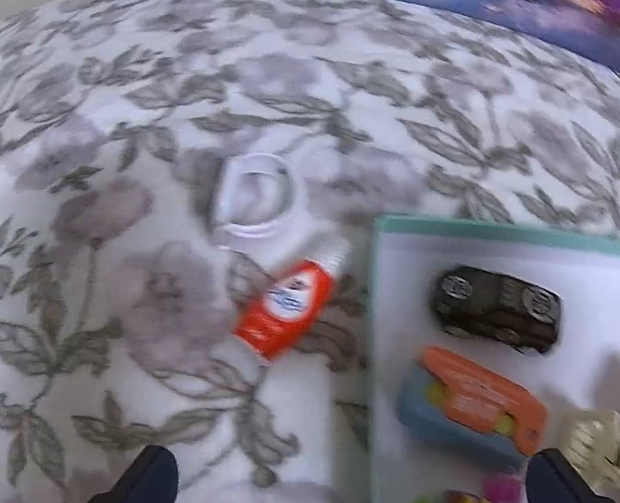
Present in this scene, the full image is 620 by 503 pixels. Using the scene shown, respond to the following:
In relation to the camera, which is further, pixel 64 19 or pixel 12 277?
pixel 64 19

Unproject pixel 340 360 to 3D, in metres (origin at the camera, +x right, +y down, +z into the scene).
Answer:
(0.015, 0.053, 0.200)

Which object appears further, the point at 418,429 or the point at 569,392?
the point at 569,392

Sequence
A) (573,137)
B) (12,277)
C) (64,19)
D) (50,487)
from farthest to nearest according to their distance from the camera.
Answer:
(64,19), (573,137), (12,277), (50,487)

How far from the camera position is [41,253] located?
225 millimetres

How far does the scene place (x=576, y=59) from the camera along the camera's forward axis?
351 millimetres

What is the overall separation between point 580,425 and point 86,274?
0.282 metres

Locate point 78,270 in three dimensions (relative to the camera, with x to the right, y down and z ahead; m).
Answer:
(-0.135, 0.006, 0.220)

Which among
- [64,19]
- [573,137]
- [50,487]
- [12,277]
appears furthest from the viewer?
[64,19]

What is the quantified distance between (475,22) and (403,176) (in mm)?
244

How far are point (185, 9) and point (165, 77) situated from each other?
0.117 metres

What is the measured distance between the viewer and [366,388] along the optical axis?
19.3 centimetres

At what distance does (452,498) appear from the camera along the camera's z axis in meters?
0.164

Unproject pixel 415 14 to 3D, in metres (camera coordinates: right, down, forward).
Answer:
(0.094, -0.235, 0.354)

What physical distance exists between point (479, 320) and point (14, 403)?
0.254 metres

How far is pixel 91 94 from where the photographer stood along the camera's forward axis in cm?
29.3

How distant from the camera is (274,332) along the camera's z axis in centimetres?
18.6

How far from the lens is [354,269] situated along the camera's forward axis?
0.223 m

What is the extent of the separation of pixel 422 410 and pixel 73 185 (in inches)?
9.89

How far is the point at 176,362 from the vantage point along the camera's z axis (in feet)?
0.647

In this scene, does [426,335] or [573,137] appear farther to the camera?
[573,137]

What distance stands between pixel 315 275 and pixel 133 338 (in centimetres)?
10.0

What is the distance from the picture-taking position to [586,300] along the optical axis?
216 millimetres
